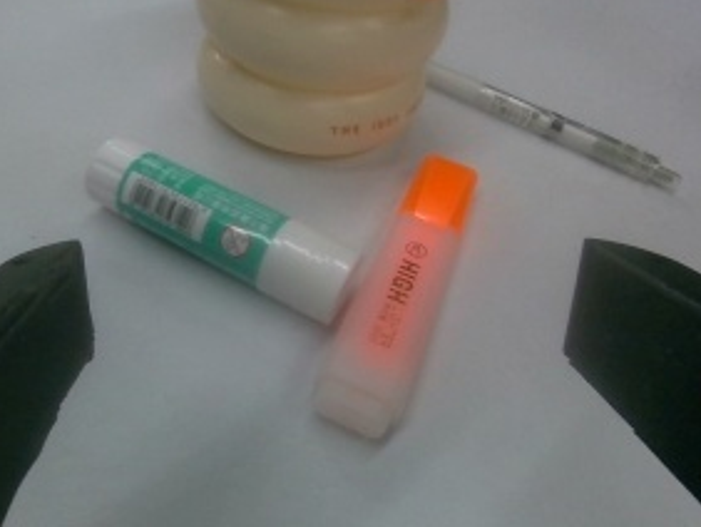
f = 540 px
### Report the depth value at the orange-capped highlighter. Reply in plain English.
The estimated depth of the orange-capped highlighter from the camera is 15.3cm.

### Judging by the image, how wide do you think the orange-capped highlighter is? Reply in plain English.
Side to side, the width of the orange-capped highlighter is about 2.6cm.

